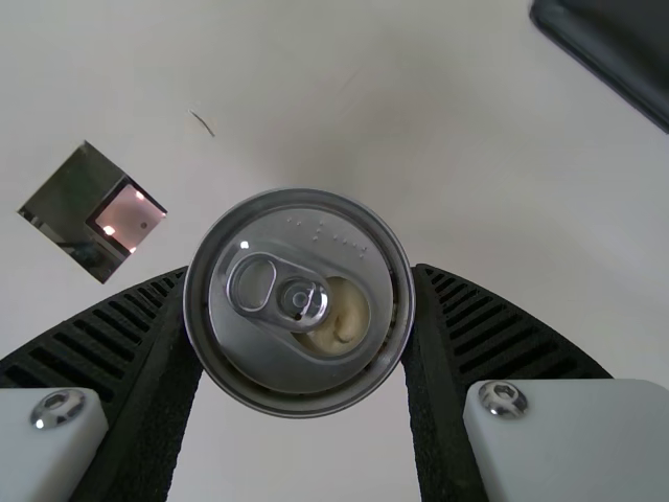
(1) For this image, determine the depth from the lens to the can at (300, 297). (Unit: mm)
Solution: About 96 mm.
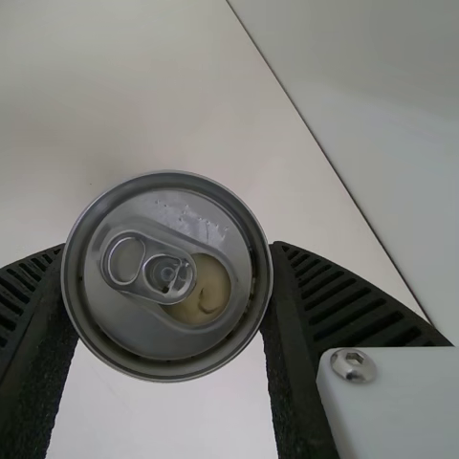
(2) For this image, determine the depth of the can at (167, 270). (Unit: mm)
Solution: About 97 mm.
